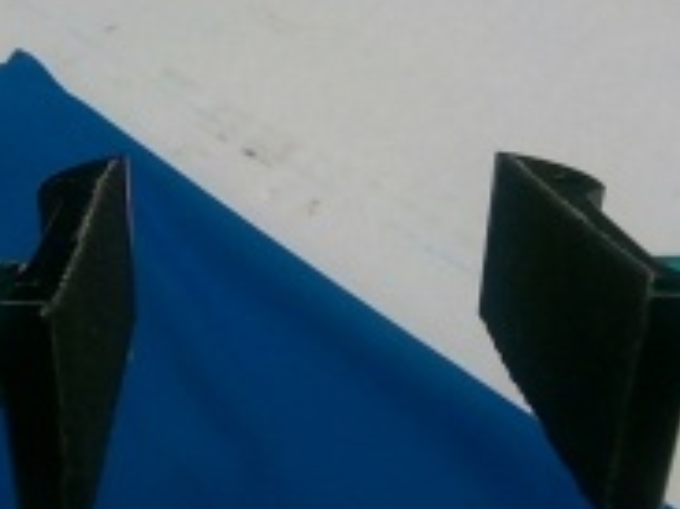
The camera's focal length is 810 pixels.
<question>Which is more close to camera, point <343, 436> or point <313, 213>? Answer in a sentence.</question>
<answer>When point <343, 436> and point <313, 213> are compared by distance to the camera, the closer is point <343, 436>.</answer>
<question>how far is point <343, 436> from point <139, 139> in real life
Answer in cm. A rough figure will do. Answer in a sentence.</question>
<answer>Measured point to point, point <139, 139> and point <343, 436> are 13 cm apart.</answer>
<question>At what distance from the camera does point <574, 321> appear in cm? A rough figure will do. Answer in a sentence.</question>
<answer>Looking through the camera, point <574, 321> is about 9 cm away.</answer>
<question>Tell me which of point <458, 373> and point <366, 61> is more distant from the lens. Answer in a sentence.</question>
<answer>Ranking point <458, 373> and point <366, 61> by depth, the farther comes out as point <366, 61>.</answer>
<question>Along the viewing direction, how far away is point <139, 139> in cm? A rough figure will do. Answer in a sentence.</question>
<answer>Point <139, 139> appears at a camera distance of 27 cm.</answer>
<question>How far back from the lens is point <577, 384> in cm? A rough figure will do. Answer in a sentence.</question>
<answer>Point <577, 384> sits 9 cm from the camera.</answer>
